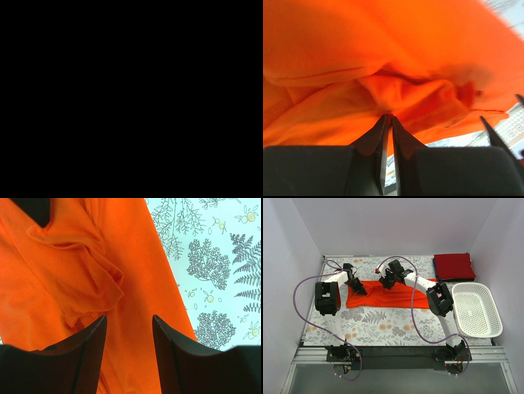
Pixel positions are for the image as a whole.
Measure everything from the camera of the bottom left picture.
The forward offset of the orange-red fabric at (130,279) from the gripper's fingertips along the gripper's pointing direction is 0.058 meters.
